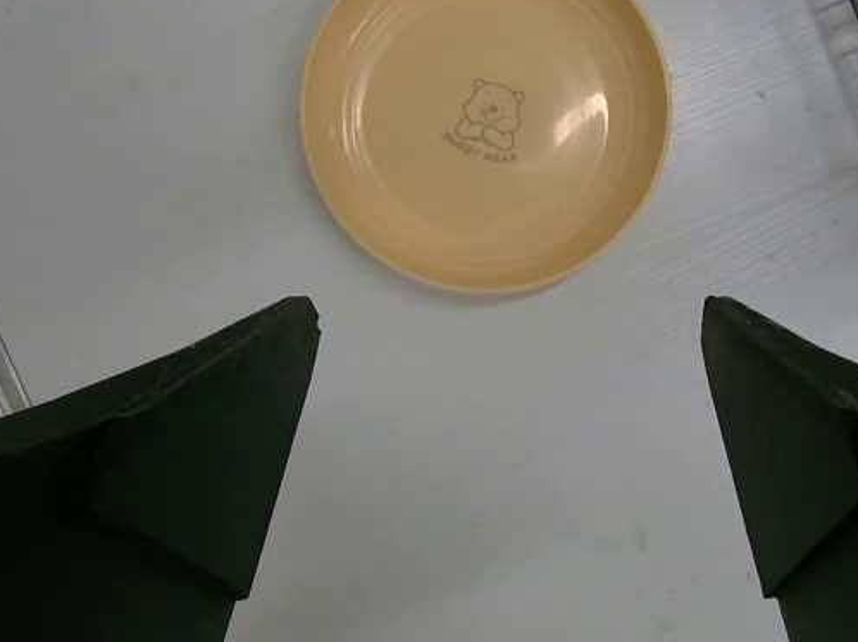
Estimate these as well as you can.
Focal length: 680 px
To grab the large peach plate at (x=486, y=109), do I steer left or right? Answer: left
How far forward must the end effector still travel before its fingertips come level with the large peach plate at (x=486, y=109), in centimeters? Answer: 21.6
